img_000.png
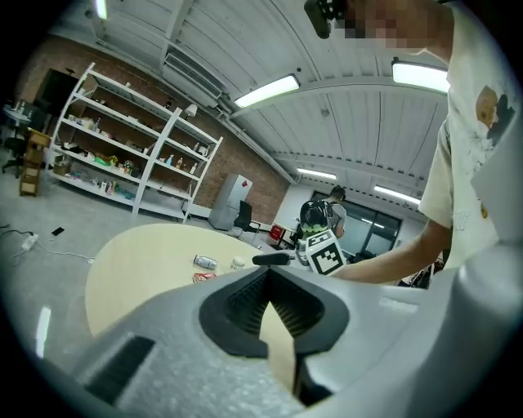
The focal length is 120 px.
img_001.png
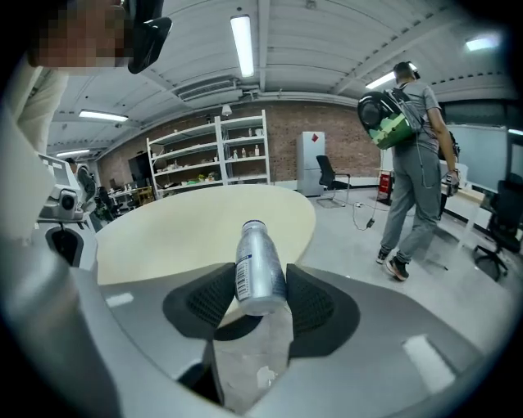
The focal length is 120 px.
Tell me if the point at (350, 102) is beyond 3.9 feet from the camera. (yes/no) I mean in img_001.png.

yes

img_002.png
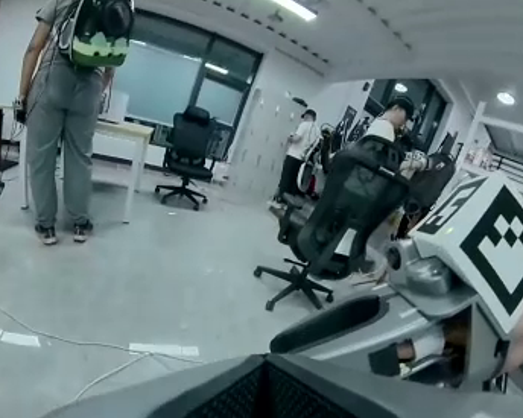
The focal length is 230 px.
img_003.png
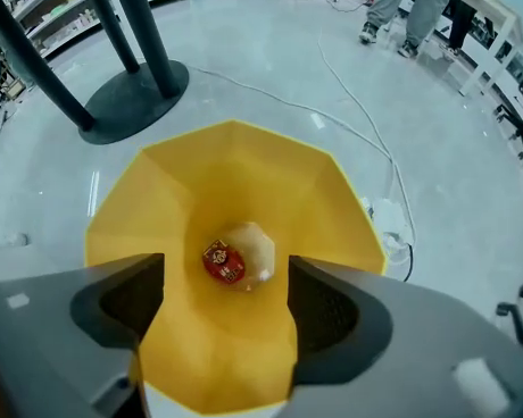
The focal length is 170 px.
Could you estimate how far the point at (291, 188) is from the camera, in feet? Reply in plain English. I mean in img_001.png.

It's roughly 11.3 feet from the lens.

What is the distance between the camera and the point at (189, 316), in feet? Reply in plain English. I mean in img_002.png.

3.6 feet or so.

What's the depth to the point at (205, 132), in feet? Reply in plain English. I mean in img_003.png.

The camera is 0.4 feet from the point at (205, 132).

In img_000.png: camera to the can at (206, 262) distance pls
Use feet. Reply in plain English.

1.5 feet from the camera.

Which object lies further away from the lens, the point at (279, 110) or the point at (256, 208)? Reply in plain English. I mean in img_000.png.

The point at (256, 208), by depth.

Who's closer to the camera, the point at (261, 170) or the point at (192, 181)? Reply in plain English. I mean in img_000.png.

That would be the point at (192, 181).

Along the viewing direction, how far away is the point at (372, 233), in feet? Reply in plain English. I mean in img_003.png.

Estimated at 0.4 feet.

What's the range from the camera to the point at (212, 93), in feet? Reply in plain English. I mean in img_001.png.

The point at (212, 93) sits about 6.6 feet away.

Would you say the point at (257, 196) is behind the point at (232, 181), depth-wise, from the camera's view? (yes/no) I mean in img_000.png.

yes

